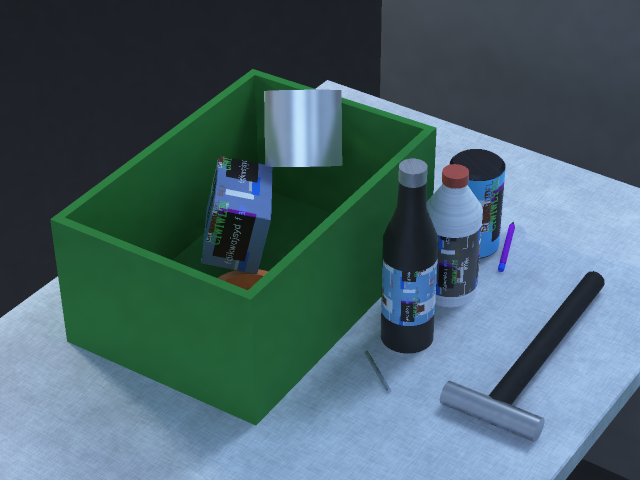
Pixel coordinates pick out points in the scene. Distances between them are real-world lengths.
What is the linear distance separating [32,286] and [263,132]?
1.115 metres

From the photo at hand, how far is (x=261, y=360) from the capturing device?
5.078 feet

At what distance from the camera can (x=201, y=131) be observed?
5.843 feet

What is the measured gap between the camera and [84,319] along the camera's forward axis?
5.442 ft

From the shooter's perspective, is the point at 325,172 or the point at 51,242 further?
the point at 51,242

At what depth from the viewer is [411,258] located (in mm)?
1600

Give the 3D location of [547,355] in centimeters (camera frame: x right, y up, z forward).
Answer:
(25.1, -12.7, 165.2)

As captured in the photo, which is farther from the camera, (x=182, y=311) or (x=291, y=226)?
(x=291, y=226)

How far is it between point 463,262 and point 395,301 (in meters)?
0.114

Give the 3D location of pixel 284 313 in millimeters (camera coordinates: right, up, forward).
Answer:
(-37, -76, 1559)

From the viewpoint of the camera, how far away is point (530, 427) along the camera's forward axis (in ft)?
5.082

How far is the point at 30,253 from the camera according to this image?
2.955 m

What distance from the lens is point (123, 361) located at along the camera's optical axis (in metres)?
1.659

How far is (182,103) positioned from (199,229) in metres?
1.602

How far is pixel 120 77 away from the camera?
3512mm

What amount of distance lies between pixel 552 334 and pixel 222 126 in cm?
47.3

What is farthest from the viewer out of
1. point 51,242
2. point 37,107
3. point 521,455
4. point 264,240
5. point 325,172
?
point 37,107
